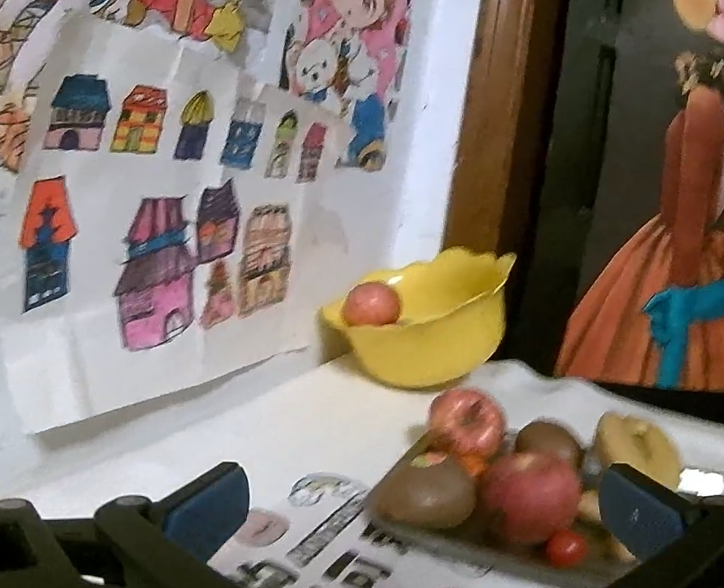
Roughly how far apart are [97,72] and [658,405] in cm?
113.7

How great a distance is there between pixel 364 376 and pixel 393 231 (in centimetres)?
24.0

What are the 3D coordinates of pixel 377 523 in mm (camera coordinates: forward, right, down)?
(322, 8, 143)

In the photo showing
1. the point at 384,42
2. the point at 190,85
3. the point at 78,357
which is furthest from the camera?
the point at 384,42

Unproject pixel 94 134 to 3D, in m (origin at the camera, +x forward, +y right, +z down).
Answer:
(0.311, -0.172, -0.103)

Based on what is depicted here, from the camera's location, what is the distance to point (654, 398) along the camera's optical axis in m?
1.017

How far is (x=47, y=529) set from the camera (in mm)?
81

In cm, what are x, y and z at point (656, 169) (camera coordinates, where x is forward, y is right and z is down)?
(91.2, 54.7, -24.6)

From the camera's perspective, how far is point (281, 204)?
518 millimetres

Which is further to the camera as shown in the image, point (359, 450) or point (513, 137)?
point (513, 137)

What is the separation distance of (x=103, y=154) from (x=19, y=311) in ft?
0.366

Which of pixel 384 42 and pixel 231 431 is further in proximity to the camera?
pixel 384 42

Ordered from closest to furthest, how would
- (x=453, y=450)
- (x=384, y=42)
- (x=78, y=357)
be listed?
(x=78, y=357), (x=453, y=450), (x=384, y=42)

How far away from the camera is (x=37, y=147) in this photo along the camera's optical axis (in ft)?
0.902

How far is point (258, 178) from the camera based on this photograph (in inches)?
18.81

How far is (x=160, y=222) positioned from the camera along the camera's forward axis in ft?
1.258

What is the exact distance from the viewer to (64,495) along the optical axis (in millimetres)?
305

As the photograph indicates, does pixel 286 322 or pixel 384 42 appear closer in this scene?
pixel 286 322

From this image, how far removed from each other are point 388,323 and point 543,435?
9.97 inches

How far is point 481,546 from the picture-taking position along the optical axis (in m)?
0.319

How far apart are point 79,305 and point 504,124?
587 millimetres

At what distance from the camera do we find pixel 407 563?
301 millimetres

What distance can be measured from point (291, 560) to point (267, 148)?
344mm
